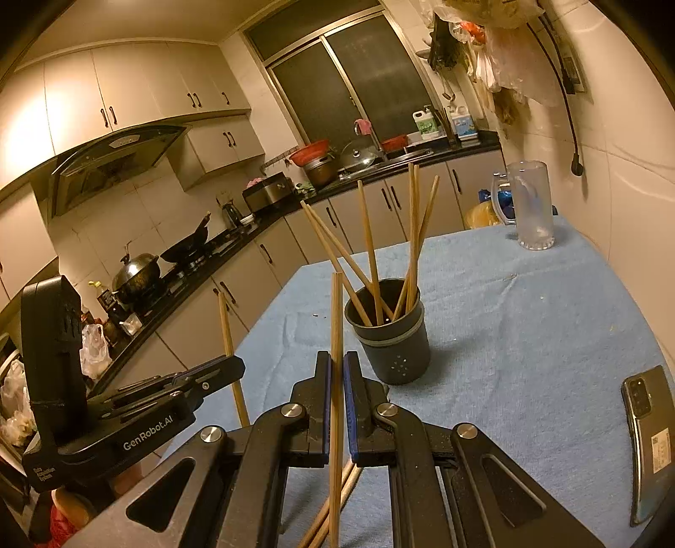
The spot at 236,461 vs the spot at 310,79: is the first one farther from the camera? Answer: No.
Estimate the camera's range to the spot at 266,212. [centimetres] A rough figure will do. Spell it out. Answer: One hundred sixty-seven centimetres.
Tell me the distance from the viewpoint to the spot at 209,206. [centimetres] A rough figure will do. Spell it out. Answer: One hundred seventy-five centimetres.
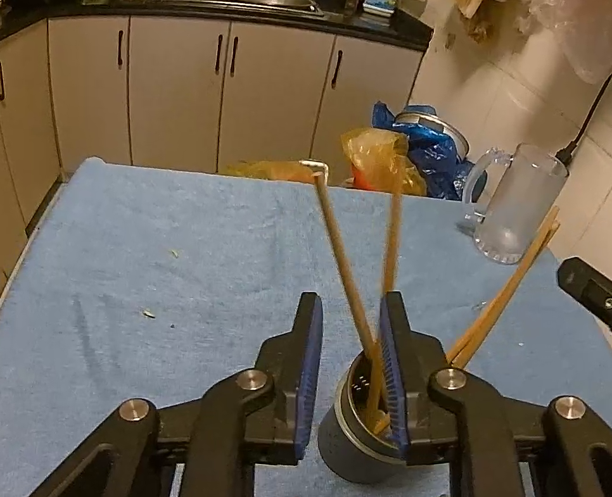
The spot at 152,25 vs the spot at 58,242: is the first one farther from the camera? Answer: Yes.
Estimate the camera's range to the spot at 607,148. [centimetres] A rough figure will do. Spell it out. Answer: Fifty-two centimetres.
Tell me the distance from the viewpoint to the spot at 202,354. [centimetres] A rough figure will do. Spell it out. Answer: Thirty-three centimetres.
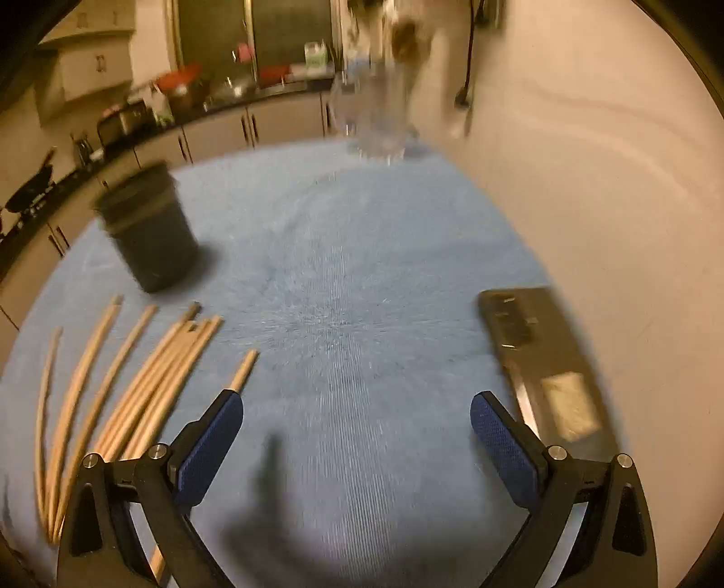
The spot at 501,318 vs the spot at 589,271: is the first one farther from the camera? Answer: No.
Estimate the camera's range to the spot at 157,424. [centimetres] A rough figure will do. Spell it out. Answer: Thirteen centimetres.
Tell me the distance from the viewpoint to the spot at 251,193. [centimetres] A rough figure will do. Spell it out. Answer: Thirty-two centimetres.
